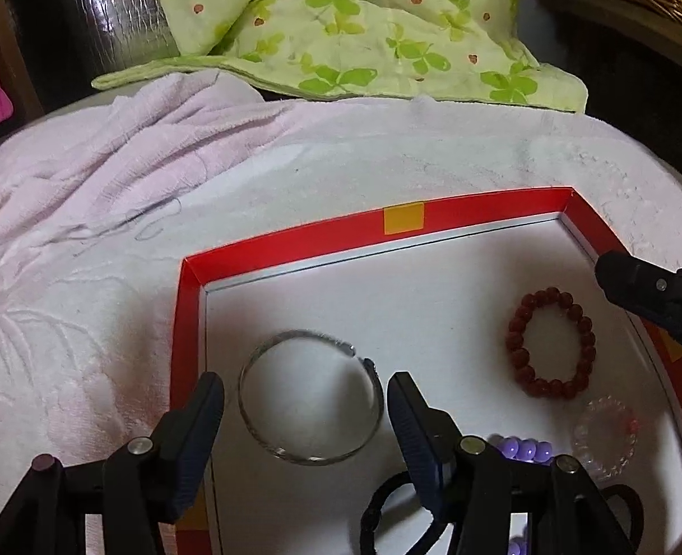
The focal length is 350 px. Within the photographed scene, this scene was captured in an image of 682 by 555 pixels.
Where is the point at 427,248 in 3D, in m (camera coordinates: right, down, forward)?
(0.052, -0.017, 0.201)

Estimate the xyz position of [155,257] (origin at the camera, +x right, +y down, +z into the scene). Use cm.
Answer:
(-13.7, -1.6, 23.0)

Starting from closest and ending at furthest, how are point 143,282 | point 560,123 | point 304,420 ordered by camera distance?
point 304,420 < point 143,282 < point 560,123

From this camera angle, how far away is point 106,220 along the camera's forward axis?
26.8 centimetres

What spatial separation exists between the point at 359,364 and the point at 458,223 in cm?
10.8

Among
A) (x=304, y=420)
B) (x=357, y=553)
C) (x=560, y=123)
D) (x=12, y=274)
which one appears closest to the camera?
(x=357, y=553)

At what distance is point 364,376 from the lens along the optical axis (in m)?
0.154

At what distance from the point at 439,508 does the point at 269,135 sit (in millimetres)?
352

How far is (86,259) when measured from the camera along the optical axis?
23.9 centimetres

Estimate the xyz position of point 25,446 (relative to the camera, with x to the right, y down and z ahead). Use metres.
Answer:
(-0.186, 0.102, 0.121)

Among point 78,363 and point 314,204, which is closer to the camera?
point 78,363

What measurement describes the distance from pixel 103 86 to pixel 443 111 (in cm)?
48.5

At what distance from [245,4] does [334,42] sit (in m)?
0.192

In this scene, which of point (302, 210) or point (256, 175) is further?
point (256, 175)

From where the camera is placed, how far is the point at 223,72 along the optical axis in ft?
1.187

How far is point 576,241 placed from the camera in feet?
0.674

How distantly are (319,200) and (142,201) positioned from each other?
0.170m

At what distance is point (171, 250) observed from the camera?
235mm

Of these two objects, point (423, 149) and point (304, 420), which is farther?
point (423, 149)

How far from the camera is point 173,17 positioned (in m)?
0.437

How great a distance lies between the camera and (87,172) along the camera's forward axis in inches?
10.02

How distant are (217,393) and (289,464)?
52 millimetres

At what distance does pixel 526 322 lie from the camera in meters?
0.165
